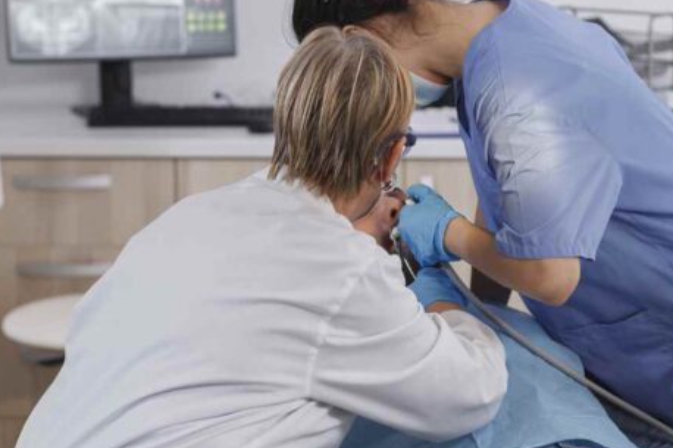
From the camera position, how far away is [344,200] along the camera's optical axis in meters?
1.82

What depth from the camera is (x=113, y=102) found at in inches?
152

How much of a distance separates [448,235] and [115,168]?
5.15ft

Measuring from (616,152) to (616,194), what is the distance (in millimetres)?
81

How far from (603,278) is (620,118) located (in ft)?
0.70

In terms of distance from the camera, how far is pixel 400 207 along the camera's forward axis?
2.03 meters

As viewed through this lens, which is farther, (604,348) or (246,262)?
(604,348)

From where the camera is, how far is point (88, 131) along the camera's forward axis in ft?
12.2

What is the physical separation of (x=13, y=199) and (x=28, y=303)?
0.22 m

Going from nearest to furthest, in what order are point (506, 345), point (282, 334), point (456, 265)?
1. point (282, 334)
2. point (506, 345)
3. point (456, 265)

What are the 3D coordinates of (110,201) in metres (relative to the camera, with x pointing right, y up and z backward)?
(-0.47, 0.05, -3.58)

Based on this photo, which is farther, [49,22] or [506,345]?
[49,22]

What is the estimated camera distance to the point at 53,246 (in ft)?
11.8

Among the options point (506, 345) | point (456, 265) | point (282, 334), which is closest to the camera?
point (282, 334)

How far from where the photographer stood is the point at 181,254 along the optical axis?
1726mm

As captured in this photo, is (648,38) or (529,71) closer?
(529,71)

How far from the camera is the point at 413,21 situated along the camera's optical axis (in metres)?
2.21

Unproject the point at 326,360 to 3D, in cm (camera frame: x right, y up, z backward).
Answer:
(-1, -14, -172)

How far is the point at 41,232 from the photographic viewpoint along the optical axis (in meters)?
3.59

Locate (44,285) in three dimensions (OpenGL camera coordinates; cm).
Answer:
(-61, -13, -361)

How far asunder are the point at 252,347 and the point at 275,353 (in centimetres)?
3

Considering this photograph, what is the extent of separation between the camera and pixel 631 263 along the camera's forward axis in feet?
7.35

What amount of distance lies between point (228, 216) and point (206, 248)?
51 mm
